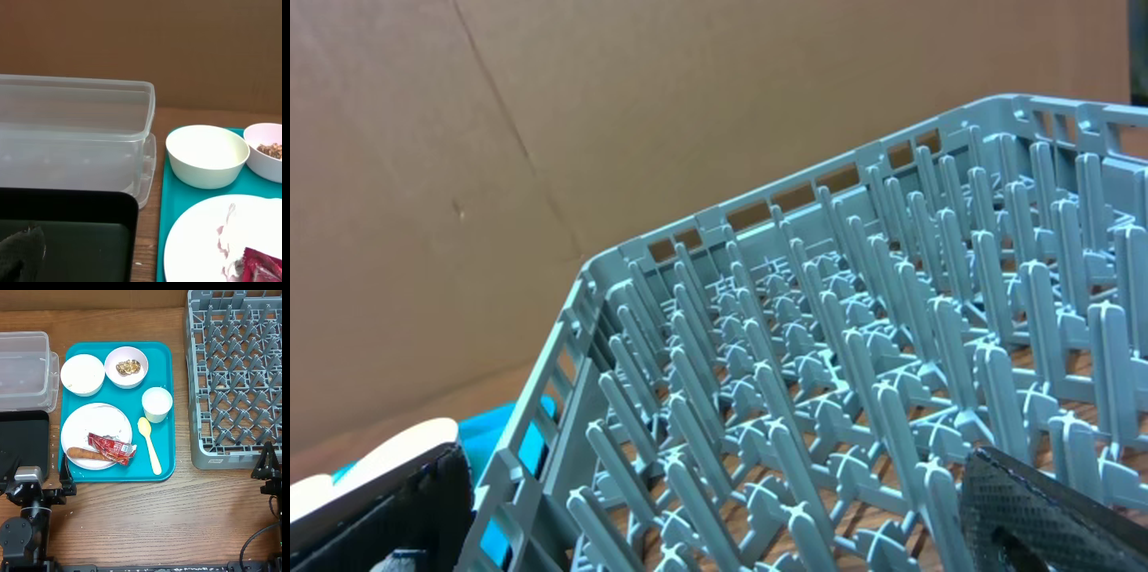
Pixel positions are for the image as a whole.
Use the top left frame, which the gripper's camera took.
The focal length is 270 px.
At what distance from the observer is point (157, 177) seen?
0.38 metres

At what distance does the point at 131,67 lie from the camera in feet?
1.92

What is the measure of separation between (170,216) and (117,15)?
0.41 m

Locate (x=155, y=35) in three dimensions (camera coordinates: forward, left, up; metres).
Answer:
(0.542, -0.031, 0.216)

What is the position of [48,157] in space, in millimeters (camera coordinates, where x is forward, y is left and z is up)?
(309, 102, -19)

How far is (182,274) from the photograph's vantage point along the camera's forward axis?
236 millimetres

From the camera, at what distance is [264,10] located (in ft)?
1.59

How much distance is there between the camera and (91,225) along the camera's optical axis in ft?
1.01

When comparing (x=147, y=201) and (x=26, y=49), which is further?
(x=26, y=49)

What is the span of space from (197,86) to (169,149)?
279mm

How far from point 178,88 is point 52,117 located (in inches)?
10.85

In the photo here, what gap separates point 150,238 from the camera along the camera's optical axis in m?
0.29

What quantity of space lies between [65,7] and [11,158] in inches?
14.20

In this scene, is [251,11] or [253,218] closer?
[253,218]

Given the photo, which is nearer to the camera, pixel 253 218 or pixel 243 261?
pixel 243 261

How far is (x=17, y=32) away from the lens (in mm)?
583

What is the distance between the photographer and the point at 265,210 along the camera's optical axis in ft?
0.97

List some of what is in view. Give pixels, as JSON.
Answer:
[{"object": "clear tub", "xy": [32, 124]}]
